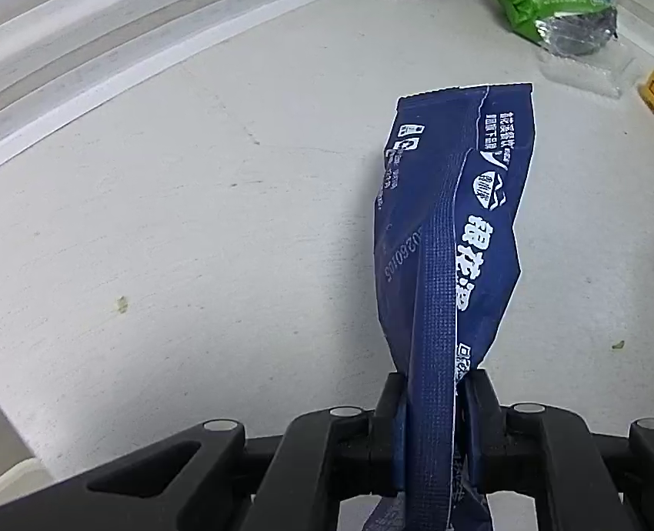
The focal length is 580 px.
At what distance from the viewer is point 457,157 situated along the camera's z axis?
142mm

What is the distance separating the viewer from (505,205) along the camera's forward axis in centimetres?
14.0

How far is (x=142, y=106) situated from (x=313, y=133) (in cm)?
10.2

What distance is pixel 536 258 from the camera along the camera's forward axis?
0.281 metres

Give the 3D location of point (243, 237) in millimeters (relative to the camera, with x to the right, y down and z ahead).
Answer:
(-40, -13, 266)

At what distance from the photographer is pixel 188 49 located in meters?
0.337

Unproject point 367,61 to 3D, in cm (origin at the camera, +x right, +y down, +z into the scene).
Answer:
(2.3, -13.3, 35.5)

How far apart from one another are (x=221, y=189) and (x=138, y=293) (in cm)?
7.0

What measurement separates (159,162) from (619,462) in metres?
0.259

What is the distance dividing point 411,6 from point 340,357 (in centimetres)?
29.8

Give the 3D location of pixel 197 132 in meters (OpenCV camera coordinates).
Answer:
(-0.073, -0.071, 0.301)

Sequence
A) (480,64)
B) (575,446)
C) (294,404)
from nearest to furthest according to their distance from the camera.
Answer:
1. (575,446)
2. (294,404)
3. (480,64)

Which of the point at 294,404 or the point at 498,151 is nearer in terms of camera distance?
the point at 498,151

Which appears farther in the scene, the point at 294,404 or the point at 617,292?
the point at 617,292

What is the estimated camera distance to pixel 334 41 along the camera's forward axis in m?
0.364

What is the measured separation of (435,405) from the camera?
11.4 cm

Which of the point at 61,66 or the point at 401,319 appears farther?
the point at 61,66

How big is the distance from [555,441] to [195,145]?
255 millimetres

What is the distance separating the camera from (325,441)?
9.1 cm

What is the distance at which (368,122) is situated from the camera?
322mm

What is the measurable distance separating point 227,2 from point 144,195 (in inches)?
6.33

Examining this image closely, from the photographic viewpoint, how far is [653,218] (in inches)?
12.30

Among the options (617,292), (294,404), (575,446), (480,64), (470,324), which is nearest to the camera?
(575,446)
